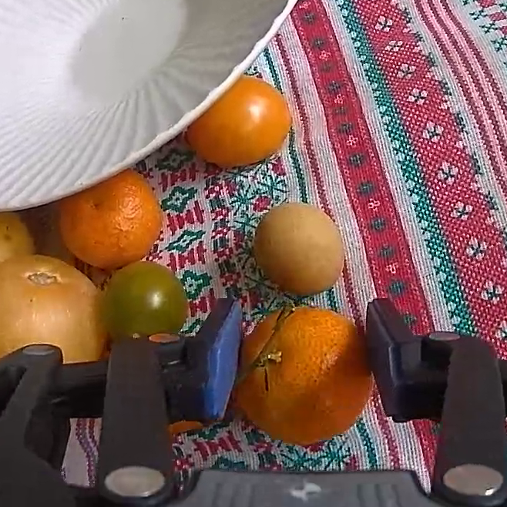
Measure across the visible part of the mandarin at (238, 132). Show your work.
Actual size ≈ 3.5 cm
Edge pixels: (208, 161), (279, 93)
Size in the image = √((279 - 208)² + (161 - 93)²) = 98 px
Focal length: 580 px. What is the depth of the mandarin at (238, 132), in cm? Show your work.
Depth = focal length × actual size / size in the image = 580 × 3.5 / 98 = 20.7 cm
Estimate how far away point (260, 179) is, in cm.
20.1
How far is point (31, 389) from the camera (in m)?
0.07
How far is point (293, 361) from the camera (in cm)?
12.7
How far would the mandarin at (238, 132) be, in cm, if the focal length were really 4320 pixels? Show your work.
Depth = focal length × actual size / size in the image = 4320 × 3.5 / 98 = 154.3 cm
